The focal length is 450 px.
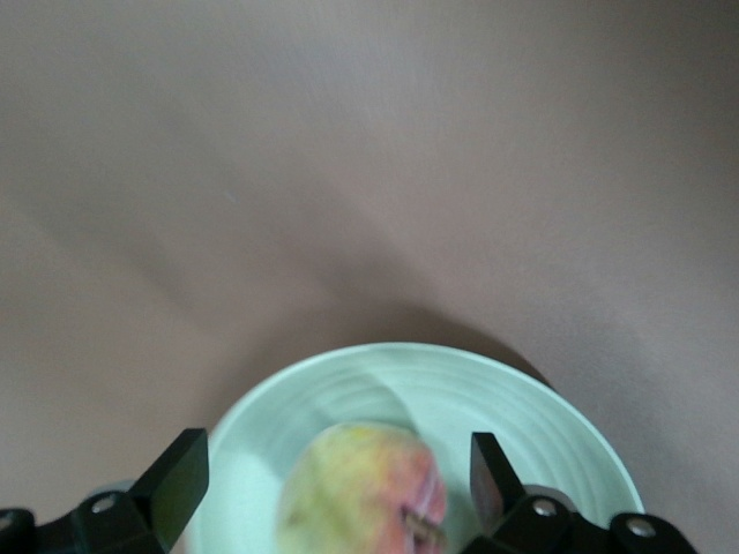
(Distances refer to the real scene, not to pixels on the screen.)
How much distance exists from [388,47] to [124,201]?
0.157 m

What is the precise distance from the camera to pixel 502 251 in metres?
0.217

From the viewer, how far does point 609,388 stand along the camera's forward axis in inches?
8.73

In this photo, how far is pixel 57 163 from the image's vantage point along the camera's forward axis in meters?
0.237

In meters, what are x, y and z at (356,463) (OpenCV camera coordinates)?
(-0.008, 0.086, 0.208)

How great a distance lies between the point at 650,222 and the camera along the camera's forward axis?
0.677 ft

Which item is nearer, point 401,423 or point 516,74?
point 516,74

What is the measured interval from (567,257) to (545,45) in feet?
0.319

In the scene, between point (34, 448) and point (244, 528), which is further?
point (34, 448)

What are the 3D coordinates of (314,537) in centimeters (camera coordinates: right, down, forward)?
(-2.6, 11.6, 19.9)

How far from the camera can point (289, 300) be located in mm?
235

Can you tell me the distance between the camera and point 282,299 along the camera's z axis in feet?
0.772

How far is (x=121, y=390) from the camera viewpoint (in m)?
0.258

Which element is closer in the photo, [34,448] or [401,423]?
[401,423]

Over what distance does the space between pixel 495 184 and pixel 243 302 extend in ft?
0.468

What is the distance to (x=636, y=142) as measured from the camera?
0.201m

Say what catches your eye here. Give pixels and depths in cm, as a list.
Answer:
- yellow-pink peach (364, 491): 20.0 cm
- green plate (520, 404): 21.9 cm

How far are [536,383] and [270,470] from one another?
14.9cm
